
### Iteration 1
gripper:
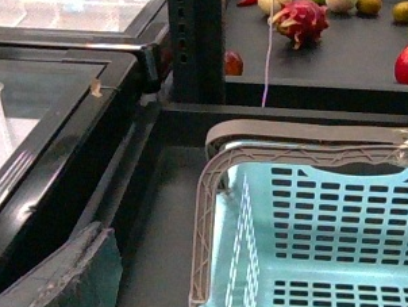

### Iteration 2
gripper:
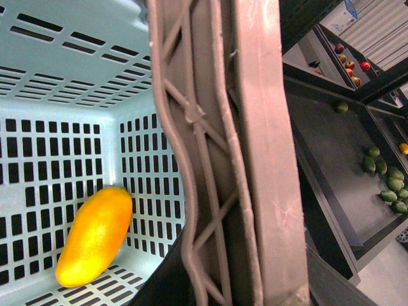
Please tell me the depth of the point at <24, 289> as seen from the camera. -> The point at <24, 289> sits about 10 in away.
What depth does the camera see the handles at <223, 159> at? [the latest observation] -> 3 in from the camera.
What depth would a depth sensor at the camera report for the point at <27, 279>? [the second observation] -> 11 in.
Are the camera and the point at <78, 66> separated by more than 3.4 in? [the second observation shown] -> Yes.
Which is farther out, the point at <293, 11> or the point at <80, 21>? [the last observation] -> The point at <293, 11>, I'd say.
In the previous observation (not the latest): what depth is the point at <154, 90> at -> The depth is 36 in.
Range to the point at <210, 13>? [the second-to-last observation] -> 33 in.
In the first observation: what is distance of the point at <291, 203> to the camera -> Close to 25 in.
